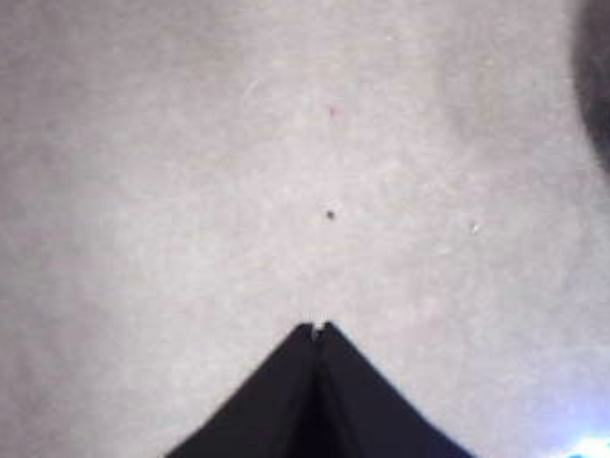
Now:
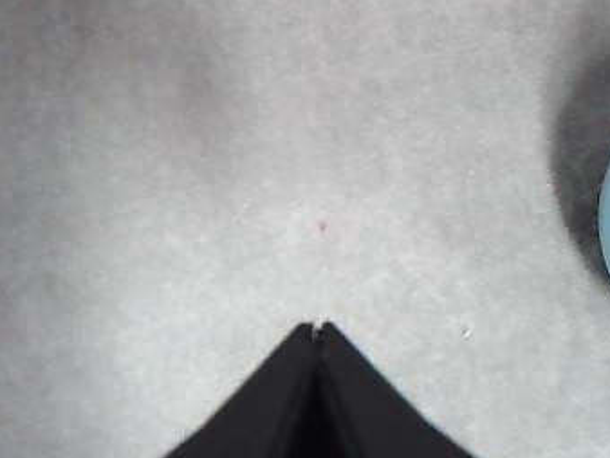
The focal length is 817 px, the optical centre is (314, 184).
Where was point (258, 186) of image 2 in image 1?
[267, 65]
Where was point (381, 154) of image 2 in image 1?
[397, 38]
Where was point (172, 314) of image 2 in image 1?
[174, 194]
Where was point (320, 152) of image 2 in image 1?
[333, 32]
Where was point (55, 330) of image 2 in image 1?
[53, 204]
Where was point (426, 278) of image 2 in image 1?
[437, 170]
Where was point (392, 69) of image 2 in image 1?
out of view
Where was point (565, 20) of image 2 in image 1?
out of view
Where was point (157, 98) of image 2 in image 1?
out of view
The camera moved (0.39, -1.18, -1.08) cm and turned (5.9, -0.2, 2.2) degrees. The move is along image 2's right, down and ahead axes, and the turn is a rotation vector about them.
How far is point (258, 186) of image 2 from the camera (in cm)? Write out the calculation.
Match in image 1: (267, 65)
Lens distortion: small
Without the rotation = (267, 65) rotated by (-5.9, 0.2, -2.2) degrees = (267, 152)
Shift in y = 152 - 186 = -34 px
Pixels from centre = 152 - 184 = -32 px
Depth = (focal length * move down - pixels from centre * move ahead) / shift = (817 * (-1.18) - (-32) * (-1.08)) / (-34) = (-964.06 - 34.56) / (-34) = -998.62 / (-34) = 29.4 cm
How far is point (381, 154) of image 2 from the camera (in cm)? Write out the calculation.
Match in image 1: (397, 38)
Lens distortion: small
Without the rotation = (397, 38) rotated by (-5.9, 0.2, -2.2) degrees = (395, 120)
Shift in y = 120 - 154 = -34 px
Pixels from centre = 120 - 184 = -64 px
Depth = (focal length * move down - pixels from centre * move ahead) / shift = (817 * (-1.18) - (-64) * (-1.08)) / (-34) = (-964.06 - 69.12) / (-34) = -1033.18 / (-34) = 30.4 cm
